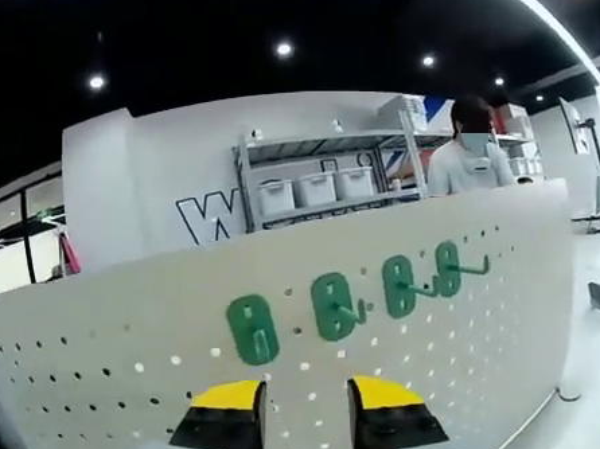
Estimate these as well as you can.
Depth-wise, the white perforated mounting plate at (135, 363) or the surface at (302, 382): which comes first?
white perforated mounting plate at (135, 363)
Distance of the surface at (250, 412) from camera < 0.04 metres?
no
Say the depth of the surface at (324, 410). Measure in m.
0.168
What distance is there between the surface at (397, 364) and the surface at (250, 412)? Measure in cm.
14.2
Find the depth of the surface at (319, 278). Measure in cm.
17.2
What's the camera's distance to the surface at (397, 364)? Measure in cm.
18.5
